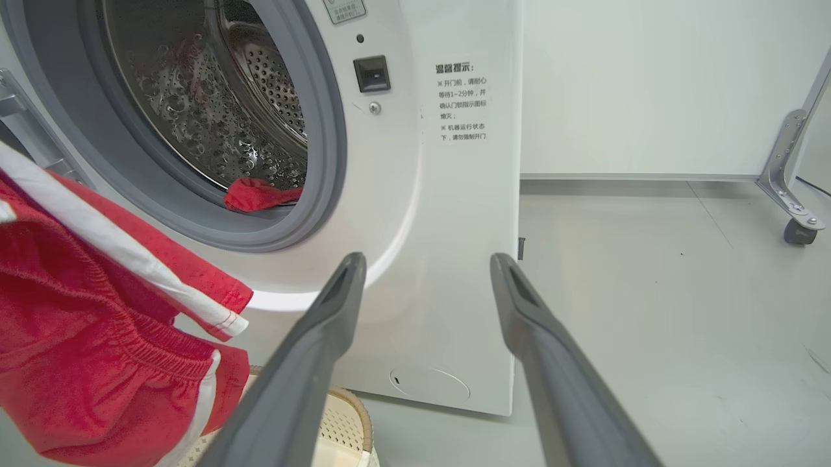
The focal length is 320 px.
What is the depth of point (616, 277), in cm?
63.2
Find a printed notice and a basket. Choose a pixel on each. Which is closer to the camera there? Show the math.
Printed notice: pixel (463, 106), depth ≈ 19.2 cm
Basket: pixel (345, 449), depth ≈ 39.5 cm
Depths: 19.2 < 39.5
Closer to the camera: printed notice
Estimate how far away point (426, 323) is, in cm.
34.0
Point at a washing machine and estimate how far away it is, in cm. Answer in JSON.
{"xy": [341, 99], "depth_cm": 22.8}
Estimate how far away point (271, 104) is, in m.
0.622
